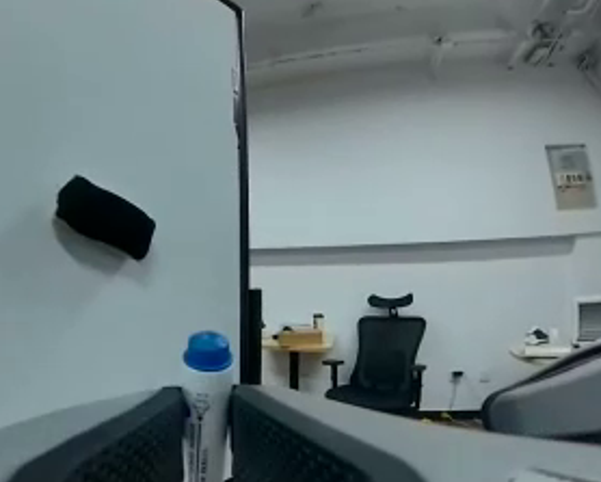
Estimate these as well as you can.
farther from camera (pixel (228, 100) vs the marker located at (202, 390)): Pixel (228, 100)
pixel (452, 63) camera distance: 2.93 m
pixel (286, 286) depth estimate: 2.88 m
